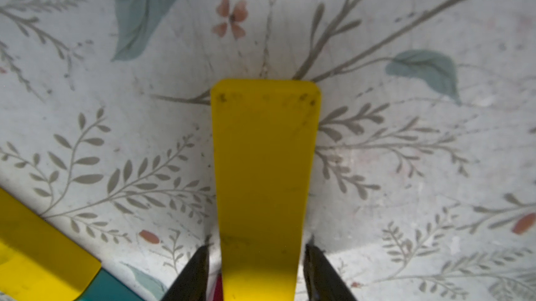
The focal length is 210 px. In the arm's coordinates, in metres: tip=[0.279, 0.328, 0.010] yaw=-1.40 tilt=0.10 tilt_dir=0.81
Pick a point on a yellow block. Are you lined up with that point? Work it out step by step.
Yellow block: pixel (260, 272)
Where the gripper would land: (263, 258)
Error right in the image ~ -0.001 m
Error up in the image ~ 0.008 m, ignoring height (the point only appears below the landing spot because of the viewpoint)
Image right, in the arm's axes = (cos(yaw), sin(yaw)) = (cos(-1.40), sin(-1.40)) = (0.170, -0.985)
Image up, in the arm's axes = (-sin(yaw), cos(yaw)) = (0.985, 0.170)
Move = error right * image right + error up * image up = -0.001 * (0.170, -0.985) + 0.008 * (0.985, 0.170) = (0.008, 0.002) m
Goal = tip + move = (0.279, 0.328) + (0.008, 0.002) = (0.287, 0.330) m
Distance to move = sqrt(0.008**2 + 0.002**2) = 0.008 m
Lined up (within 0.02 m)? 0.008 < 0.02, so yes
